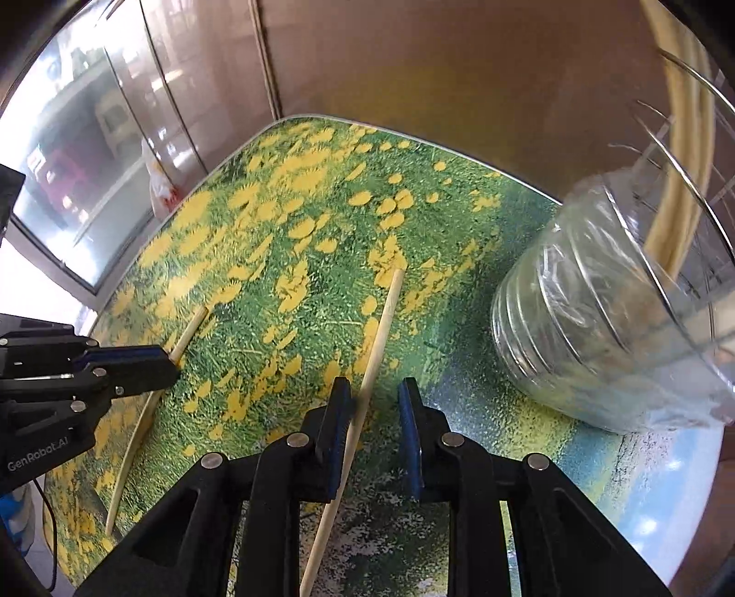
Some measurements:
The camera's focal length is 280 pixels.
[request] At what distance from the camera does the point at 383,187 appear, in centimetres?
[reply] 18.2cm
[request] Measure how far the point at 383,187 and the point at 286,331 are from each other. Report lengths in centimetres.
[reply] 11.6cm
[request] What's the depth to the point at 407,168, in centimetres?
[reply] 19.0cm
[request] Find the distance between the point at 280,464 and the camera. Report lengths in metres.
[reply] 0.066m
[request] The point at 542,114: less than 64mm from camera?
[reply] no
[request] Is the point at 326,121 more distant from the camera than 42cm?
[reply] no
